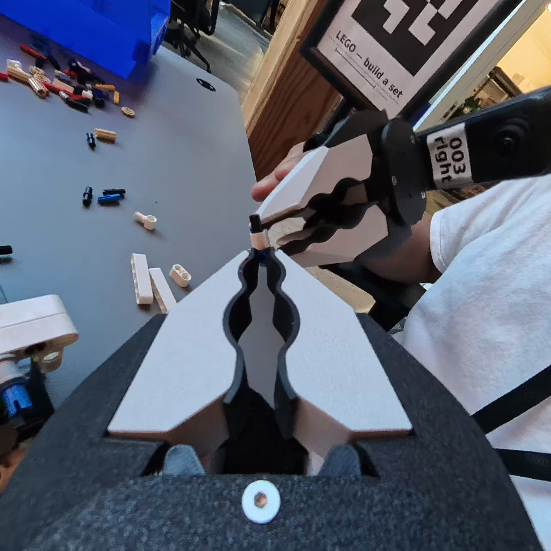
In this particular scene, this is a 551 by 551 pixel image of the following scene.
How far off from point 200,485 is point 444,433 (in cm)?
4.9

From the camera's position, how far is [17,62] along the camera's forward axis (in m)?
0.273

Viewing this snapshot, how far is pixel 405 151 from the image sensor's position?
0.724ft

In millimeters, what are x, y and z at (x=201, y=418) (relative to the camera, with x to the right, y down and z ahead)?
(-16, 31, 65)

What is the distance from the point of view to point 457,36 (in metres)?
0.491

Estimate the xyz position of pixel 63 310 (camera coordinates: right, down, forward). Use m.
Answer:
(-0.068, 0.011, 0.097)

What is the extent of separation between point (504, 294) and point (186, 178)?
1.004 feet

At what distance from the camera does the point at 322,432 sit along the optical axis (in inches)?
2.63

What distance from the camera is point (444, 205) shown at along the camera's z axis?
15.539 ft

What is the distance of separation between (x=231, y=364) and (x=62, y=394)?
0.107m

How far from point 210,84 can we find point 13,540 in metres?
0.630

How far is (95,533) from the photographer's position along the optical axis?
44 mm

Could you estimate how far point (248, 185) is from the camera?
1.204ft

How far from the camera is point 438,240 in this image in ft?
1.328

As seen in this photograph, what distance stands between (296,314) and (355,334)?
18 mm

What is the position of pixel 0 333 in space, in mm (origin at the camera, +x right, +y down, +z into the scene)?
(-77, 16, 83)

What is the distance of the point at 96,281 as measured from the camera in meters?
0.181

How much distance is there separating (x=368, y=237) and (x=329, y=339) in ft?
0.414
